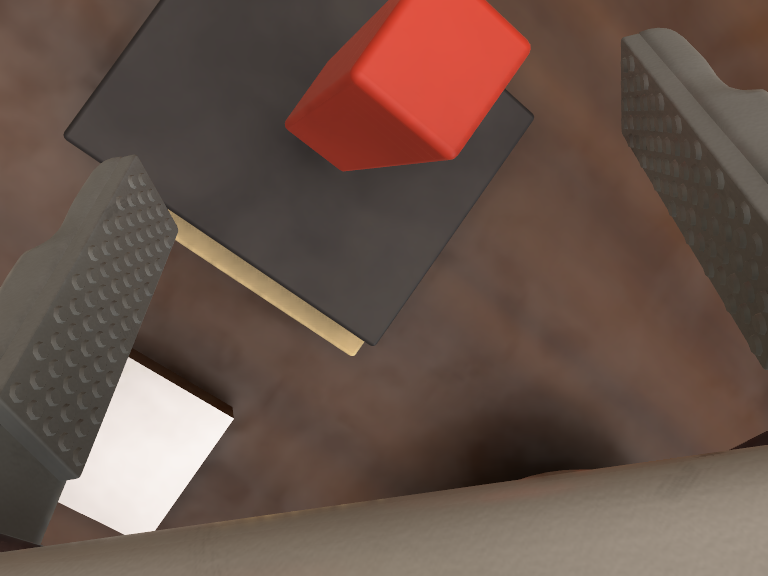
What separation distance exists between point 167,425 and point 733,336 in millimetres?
278

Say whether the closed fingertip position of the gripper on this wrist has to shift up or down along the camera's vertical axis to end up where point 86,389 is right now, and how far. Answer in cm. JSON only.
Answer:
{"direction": "down", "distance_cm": 4.9}

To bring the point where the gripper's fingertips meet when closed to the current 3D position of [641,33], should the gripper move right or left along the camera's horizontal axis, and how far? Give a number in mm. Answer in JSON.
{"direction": "right", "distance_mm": 52}

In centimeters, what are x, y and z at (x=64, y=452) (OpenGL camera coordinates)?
(-5.1, -2.6, -10.3)

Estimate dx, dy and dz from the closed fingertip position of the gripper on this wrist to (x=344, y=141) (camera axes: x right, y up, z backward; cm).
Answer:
(-0.8, 0.4, -1.4)

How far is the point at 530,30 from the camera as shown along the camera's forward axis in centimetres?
27.8

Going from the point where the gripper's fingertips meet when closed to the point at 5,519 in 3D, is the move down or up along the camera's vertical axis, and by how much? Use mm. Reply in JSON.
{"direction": "down", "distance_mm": 65}

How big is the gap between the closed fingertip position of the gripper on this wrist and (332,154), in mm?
44

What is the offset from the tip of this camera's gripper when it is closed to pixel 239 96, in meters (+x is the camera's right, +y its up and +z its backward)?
(-0.048, 0.033, -0.077)

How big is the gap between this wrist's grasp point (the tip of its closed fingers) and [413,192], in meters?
0.099

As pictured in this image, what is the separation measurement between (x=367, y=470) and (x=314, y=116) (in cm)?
18.4

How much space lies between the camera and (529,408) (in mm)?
306

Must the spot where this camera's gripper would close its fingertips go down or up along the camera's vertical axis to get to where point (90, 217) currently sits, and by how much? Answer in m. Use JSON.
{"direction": "down", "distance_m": 0.018}

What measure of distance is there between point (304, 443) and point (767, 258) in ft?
0.745

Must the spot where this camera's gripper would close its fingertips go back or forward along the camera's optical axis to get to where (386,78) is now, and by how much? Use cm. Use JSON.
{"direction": "back", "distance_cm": 3.5}

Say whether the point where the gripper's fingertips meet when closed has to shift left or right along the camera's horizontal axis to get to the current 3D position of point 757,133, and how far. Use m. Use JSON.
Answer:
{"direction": "right", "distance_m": 0.055}

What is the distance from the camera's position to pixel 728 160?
0.090 metres

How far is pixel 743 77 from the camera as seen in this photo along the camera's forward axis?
12.22 inches

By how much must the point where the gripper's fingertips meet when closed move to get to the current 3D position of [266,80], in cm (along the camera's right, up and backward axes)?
(-3.9, 3.9, -7.8)

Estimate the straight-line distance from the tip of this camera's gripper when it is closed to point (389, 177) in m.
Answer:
0.095
